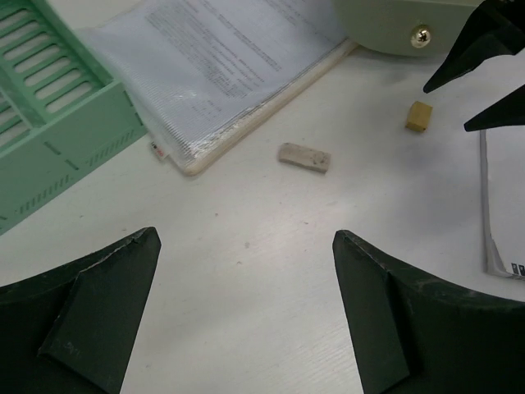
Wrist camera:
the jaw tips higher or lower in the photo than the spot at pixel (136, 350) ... Higher
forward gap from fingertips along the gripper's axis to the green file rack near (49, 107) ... 23.0 centimeters
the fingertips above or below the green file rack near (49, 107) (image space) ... Below
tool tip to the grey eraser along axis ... 17.7 centimeters
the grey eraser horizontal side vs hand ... Right
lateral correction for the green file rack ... Left by 23.3 centimeters
